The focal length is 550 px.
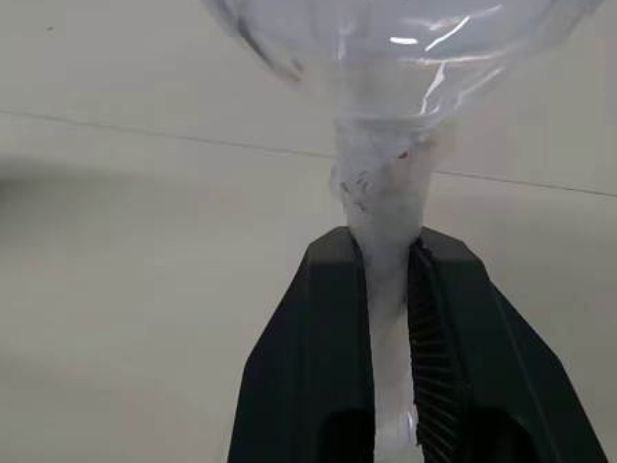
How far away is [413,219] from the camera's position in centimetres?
8.6

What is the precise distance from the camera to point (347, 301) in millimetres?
70

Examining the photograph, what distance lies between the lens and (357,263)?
77mm

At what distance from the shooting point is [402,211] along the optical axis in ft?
0.282

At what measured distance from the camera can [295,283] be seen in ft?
0.244

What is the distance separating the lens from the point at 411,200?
87mm

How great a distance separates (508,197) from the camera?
0.204 m

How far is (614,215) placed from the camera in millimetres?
189

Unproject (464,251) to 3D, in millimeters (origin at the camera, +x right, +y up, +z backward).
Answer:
(23, -3, -80)

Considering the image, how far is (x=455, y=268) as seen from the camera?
0.248 feet
